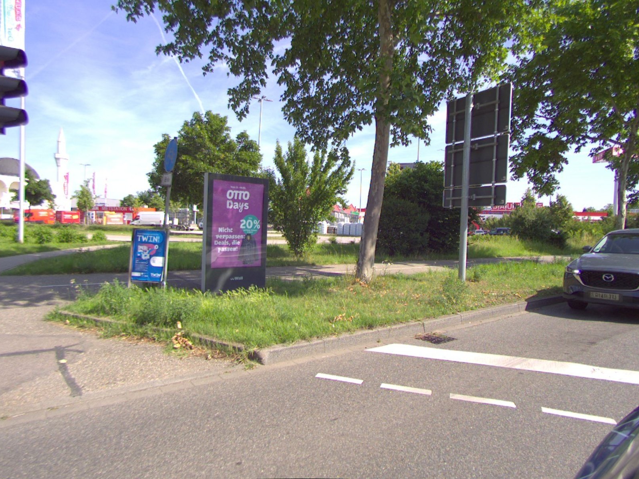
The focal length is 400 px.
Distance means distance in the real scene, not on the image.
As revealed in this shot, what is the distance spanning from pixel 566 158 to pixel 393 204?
8790 mm

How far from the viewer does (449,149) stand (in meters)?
11.3

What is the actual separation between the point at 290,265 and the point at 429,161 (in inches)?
508

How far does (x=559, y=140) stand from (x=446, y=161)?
9.76m

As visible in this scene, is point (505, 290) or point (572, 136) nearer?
point (505, 290)

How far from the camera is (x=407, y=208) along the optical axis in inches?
772

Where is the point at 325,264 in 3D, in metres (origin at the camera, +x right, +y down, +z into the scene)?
(0.23, 0.91, 15.15)

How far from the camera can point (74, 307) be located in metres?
5.91

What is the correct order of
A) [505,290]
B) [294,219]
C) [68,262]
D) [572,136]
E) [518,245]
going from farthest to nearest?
[518,245] → [572,136] → [294,219] → [68,262] → [505,290]

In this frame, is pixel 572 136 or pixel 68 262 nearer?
pixel 68 262

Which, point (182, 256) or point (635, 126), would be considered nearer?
point (182, 256)

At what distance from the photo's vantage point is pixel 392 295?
25.0 feet

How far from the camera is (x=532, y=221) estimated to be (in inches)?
1185

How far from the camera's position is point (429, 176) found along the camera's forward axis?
2170 cm

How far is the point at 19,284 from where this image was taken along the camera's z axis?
8303 mm

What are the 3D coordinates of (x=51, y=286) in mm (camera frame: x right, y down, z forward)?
(-5666, 946, 8184)

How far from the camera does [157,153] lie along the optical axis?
21.8 m

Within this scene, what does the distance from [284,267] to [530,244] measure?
2098cm

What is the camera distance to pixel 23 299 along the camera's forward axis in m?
6.88

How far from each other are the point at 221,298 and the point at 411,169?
60.7 feet

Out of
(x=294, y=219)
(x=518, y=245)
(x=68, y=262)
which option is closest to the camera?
(x=68, y=262)

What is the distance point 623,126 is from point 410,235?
35.8 ft

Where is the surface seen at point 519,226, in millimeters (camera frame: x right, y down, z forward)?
(15104, -943, 30585)
